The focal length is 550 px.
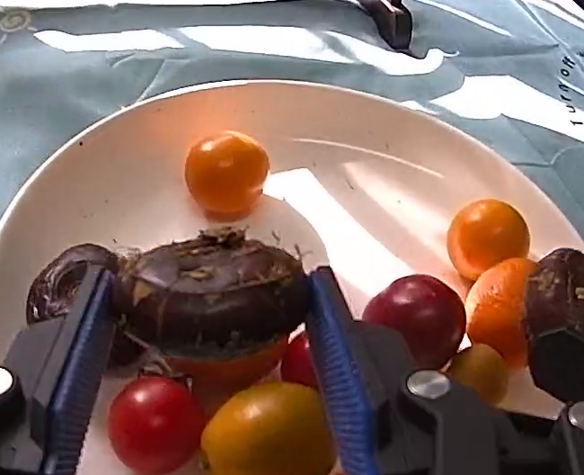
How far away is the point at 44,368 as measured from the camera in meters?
0.085

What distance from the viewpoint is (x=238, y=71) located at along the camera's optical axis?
32.1cm

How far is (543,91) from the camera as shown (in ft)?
1.258

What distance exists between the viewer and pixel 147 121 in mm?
243

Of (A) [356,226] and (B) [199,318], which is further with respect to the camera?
(A) [356,226]

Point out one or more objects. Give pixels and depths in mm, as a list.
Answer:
- red tomato [156, 424]: 154 mm
- yellow-green fruit [269, 440]: 151 mm
- red plum-like fruit [420, 318]: 192 mm
- white plate [119, 179]: 230 mm

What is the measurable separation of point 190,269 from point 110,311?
0.063 feet

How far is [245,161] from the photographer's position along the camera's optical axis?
0.765ft

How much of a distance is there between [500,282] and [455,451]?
0.146m

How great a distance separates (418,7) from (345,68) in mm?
139

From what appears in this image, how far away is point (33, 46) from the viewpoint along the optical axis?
30.3 cm

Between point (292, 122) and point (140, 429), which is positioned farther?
point (292, 122)

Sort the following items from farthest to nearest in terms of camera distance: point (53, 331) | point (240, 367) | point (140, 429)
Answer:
point (240, 367)
point (140, 429)
point (53, 331)

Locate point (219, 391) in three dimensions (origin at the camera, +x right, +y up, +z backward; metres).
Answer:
(-0.022, -0.051, -0.176)

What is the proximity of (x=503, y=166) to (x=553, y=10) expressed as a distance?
33.5cm

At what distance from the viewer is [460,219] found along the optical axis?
0.240 m

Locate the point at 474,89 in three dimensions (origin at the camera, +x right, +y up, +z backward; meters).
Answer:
(0.133, 0.100, -0.370)

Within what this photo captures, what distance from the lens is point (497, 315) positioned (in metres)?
0.203
